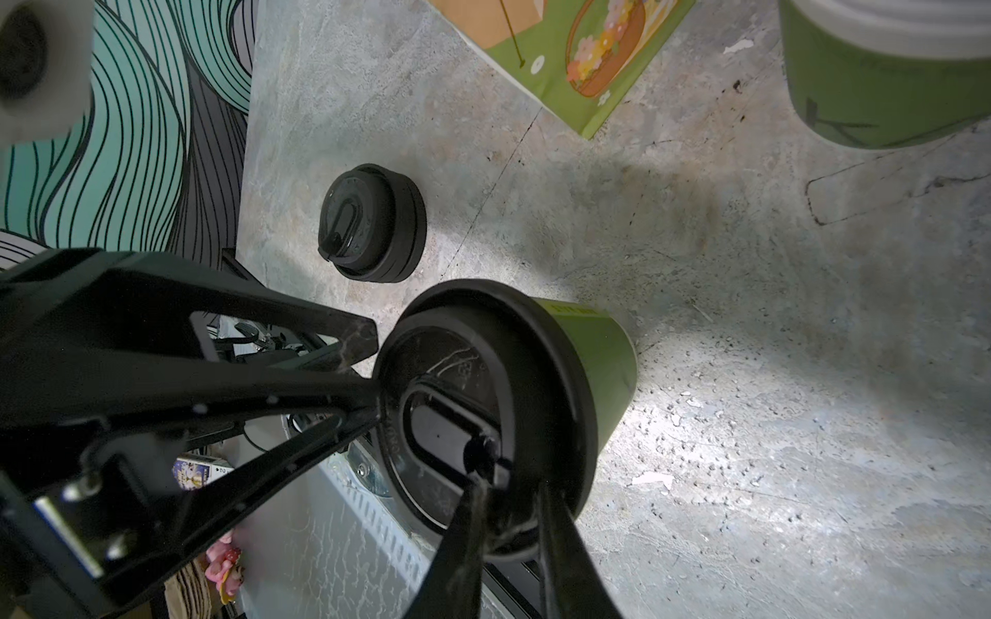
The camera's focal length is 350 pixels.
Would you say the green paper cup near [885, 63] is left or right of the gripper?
Right for the green paper cup near [885, 63].
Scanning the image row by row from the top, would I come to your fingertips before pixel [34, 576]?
Yes.
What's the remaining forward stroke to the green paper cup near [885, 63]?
About 24 mm, forward only.
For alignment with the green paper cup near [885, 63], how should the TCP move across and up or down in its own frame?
You'd move 79 mm right and 98 mm up.
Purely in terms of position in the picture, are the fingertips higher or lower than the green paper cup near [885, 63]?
The fingertips are lower in the picture.
